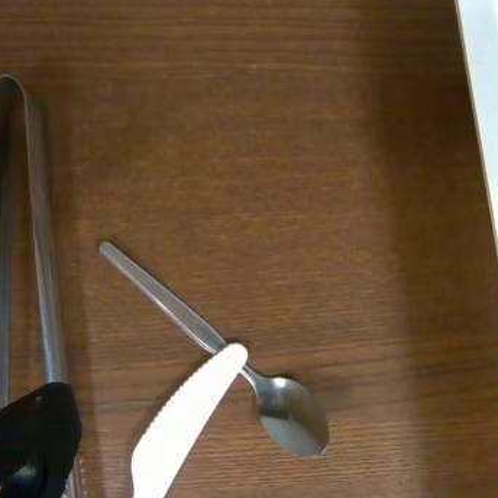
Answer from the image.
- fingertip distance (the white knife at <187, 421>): 14.4 cm
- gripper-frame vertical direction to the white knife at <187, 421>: down
